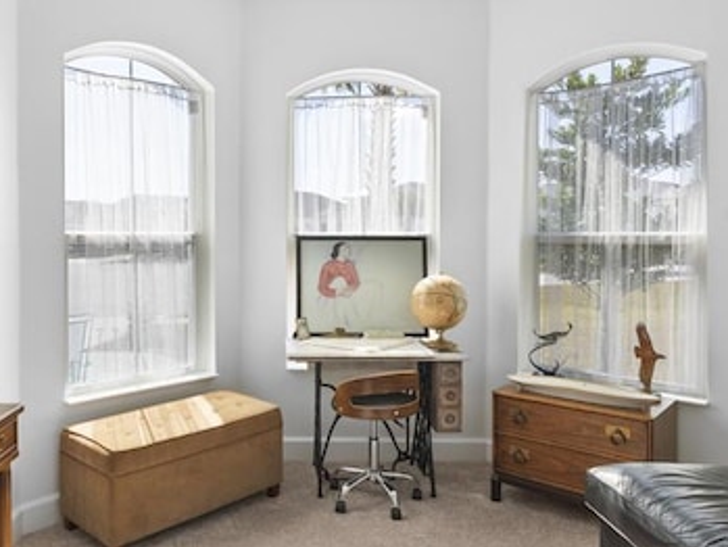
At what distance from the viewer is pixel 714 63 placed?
11.1 feet

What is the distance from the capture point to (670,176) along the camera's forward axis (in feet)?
11.7

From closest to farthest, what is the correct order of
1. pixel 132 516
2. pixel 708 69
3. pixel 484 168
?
pixel 132 516 → pixel 708 69 → pixel 484 168

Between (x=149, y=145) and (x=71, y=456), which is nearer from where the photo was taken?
(x=71, y=456)

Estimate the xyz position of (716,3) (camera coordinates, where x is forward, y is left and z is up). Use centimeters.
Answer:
(337, -167, 130)

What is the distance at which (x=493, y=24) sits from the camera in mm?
3995

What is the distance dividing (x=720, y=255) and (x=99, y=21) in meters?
3.27

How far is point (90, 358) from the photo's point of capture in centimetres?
318

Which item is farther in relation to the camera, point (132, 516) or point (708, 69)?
point (708, 69)

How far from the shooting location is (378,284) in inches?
156

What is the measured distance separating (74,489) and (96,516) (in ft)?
0.76

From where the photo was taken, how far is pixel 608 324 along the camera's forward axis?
3733 millimetres

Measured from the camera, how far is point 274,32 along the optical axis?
3889 millimetres

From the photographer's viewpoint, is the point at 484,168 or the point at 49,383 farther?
the point at 484,168

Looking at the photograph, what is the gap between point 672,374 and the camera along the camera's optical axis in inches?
140

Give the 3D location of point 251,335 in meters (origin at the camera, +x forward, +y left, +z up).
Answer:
(3.90, 0.70, -0.38)

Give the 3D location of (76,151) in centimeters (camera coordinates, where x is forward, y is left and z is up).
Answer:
(310, 145, 61)

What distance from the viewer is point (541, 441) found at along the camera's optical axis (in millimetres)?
3337

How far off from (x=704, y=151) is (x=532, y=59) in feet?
3.40

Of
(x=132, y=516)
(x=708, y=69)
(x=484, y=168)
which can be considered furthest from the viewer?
(x=484, y=168)

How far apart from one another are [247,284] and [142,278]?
687 millimetres

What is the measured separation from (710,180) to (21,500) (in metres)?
3.63

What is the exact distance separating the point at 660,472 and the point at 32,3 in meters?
3.24
